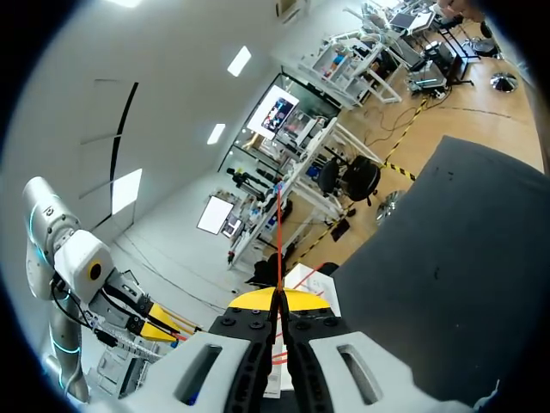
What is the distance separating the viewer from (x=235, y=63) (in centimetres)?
246.2

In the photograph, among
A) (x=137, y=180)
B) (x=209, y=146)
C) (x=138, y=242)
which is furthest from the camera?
(x=209, y=146)

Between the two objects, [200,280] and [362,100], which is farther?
[362,100]

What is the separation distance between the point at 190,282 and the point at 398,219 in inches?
116.66

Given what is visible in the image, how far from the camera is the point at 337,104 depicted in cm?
468.5

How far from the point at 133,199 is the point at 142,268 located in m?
1.090

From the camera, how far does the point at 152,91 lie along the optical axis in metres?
1.408

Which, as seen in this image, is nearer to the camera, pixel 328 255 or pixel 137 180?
pixel 328 255

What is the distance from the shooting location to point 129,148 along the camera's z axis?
1632 mm

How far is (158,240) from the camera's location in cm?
269.6

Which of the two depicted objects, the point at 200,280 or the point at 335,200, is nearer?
the point at 335,200

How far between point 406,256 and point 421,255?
33 mm

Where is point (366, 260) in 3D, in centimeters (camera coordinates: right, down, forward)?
(19.3, 11.0, 36.0)

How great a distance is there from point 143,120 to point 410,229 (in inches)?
104.28

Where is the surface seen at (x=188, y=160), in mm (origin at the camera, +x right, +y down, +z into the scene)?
(-2120, -1168, 3743)

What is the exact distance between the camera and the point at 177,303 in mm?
2063

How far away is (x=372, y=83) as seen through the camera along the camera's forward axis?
3.015 m

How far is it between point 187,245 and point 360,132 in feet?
12.322

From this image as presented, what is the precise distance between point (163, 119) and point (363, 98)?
4.149 meters

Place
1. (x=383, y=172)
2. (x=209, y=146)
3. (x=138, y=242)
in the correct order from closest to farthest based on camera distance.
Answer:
(x=383, y=172), (x=138, y=242), (x=209, y=146)

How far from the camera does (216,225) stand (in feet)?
8.563

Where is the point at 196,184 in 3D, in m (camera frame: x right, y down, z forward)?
(-2.393, -0.749, 4.802)

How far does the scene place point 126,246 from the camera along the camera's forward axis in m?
2.127
